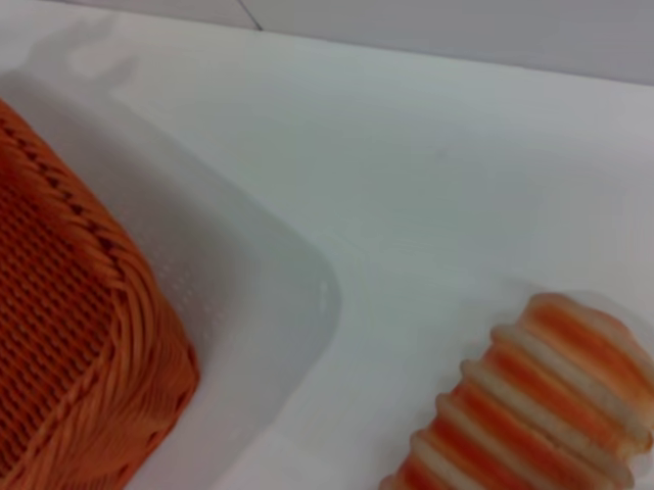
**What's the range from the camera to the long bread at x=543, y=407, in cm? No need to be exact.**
Maybe 21 cm.

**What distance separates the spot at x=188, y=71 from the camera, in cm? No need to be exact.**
37 cm or so.

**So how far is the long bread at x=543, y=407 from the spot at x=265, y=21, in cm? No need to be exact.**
It comes to 25 cm.

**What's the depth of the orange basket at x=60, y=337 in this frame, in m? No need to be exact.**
0.32 m from the camera.

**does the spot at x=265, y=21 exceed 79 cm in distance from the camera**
no

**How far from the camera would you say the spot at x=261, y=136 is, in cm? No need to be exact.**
Estimated at 33 cm.

